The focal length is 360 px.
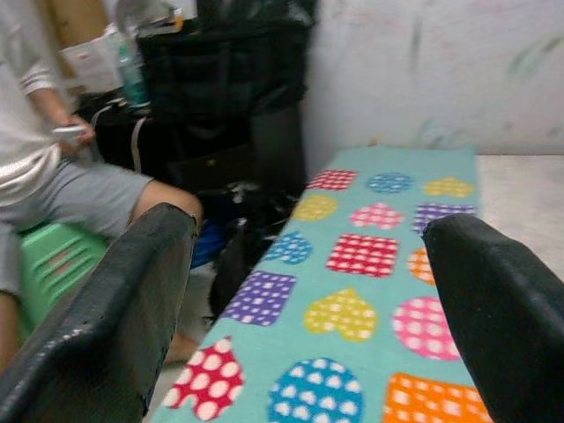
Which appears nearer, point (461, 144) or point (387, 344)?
point (387, 344)

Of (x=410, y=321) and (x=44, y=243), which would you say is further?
(x=44, y=243)

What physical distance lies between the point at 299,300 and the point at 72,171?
2.054 ft

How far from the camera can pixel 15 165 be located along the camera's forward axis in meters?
0.794

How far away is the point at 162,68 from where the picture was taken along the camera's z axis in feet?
3.246

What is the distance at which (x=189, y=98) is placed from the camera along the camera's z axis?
100.1 cm

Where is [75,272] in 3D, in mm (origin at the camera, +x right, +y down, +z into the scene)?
(-499, 156, 877)

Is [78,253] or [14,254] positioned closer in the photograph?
[14,254]

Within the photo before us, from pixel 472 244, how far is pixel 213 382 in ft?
1.768

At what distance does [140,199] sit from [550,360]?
91.9 centimetres

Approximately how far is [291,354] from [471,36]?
0.986 m

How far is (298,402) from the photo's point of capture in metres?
0.490

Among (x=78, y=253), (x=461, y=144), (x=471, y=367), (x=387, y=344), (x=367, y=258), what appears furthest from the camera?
(x=461, y=144)

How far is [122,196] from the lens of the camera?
881 millimetres

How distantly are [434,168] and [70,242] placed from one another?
3.242 feet

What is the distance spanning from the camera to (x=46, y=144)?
33.69 inches

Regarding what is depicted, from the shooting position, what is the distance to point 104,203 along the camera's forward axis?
2.847 feet

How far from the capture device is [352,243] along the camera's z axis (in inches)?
31.08

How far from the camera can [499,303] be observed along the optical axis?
0.230 feet

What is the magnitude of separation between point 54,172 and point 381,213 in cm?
78.2

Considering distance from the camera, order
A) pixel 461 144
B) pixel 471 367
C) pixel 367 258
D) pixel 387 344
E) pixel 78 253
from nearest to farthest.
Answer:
1. pixel 471 367
2. pixel 387 344
3. pixel 367 258
4. pixel 78 253
5. pixel 461 144

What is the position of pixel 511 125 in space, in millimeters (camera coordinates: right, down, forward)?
(688, -247, 1069)

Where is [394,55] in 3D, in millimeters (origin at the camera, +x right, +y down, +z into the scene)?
(350, -471, 1104)
